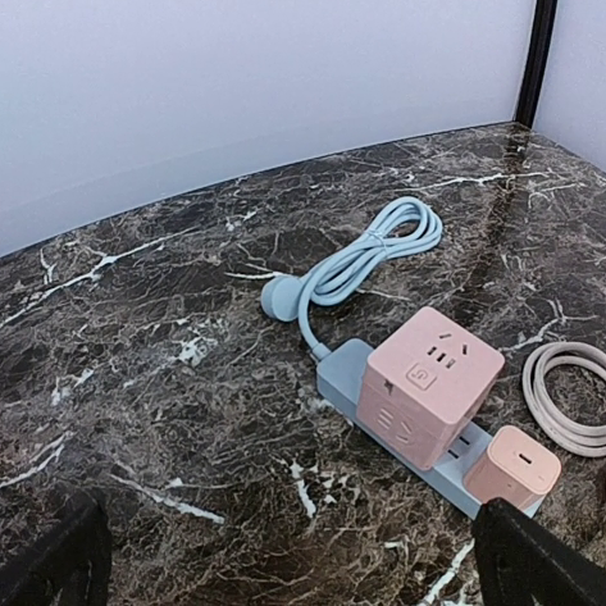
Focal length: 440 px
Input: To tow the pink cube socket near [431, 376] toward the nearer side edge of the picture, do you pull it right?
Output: yes
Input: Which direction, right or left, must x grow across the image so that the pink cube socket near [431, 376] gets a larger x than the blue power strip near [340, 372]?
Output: right
